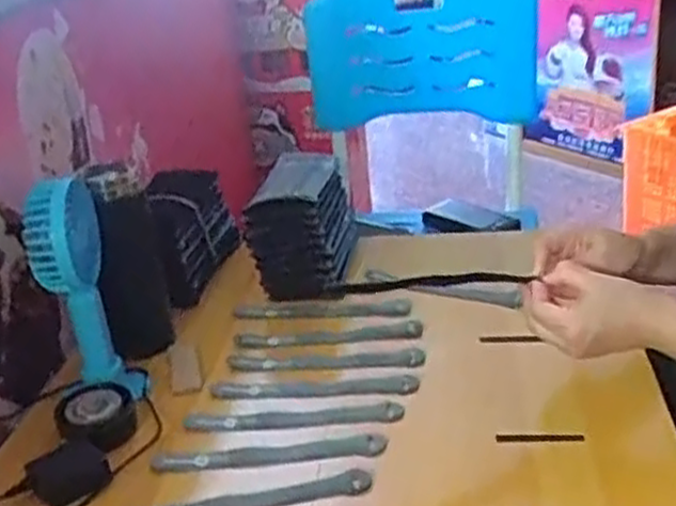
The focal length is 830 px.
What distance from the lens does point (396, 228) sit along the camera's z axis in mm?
1337

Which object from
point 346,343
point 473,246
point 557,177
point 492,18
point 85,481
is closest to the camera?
point 85,481

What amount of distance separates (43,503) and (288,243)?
38.0 cm

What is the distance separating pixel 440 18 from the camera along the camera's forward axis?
3.779 feet

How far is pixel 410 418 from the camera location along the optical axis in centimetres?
74.3

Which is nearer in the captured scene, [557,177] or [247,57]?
[247,57]

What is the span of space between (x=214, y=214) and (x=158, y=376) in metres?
0.278

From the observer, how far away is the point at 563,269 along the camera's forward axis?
694mm

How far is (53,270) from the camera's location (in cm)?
71.5

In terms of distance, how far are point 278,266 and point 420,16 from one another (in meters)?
0.452

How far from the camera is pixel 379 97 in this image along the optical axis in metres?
1.402

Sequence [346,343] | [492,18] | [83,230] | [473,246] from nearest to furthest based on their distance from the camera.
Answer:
[83,230] → [346,343] → [473,246] → [492,18]

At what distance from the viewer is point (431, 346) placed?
0.842 m

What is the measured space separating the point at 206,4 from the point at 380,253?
0.749 meters

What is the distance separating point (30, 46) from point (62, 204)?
21.4cm

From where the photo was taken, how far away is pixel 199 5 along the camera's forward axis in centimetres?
157.2

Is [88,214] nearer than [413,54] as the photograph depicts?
Yes

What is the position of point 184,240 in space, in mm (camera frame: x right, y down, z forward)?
(-184, -15, 995)

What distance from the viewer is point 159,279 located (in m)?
0.865

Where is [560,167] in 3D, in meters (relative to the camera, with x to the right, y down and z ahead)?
(0.755, -0.292, 2.790)

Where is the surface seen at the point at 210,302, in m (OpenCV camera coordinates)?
(-0.142, 0.056, 0.924)

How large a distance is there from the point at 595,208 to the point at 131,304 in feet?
7.182
